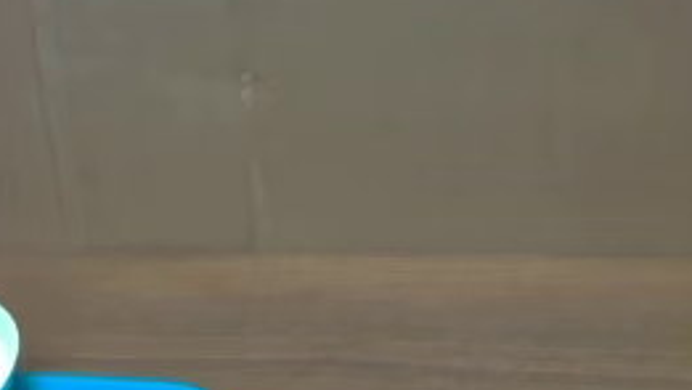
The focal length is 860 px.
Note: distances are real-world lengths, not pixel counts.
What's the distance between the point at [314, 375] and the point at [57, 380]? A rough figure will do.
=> 14 cm.
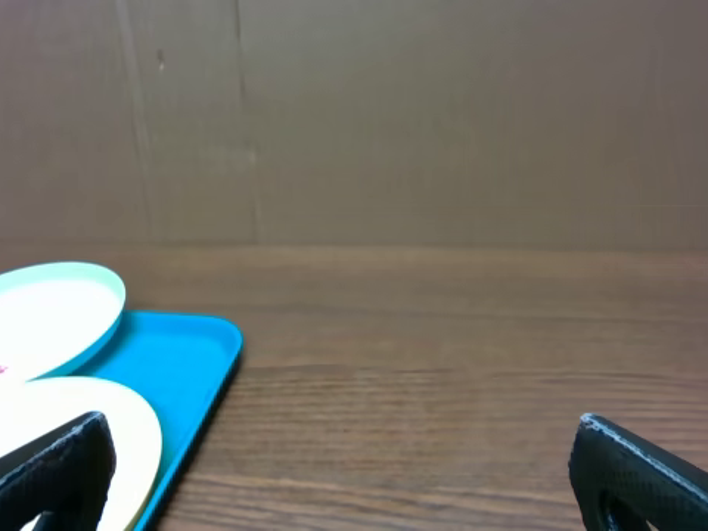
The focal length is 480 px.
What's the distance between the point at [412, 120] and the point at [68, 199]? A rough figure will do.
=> 48 cm.
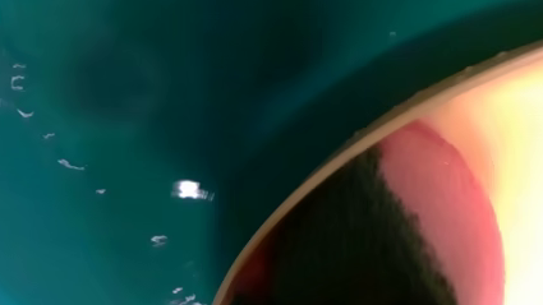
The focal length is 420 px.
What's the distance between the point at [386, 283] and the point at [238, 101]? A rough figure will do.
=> 4 cm.
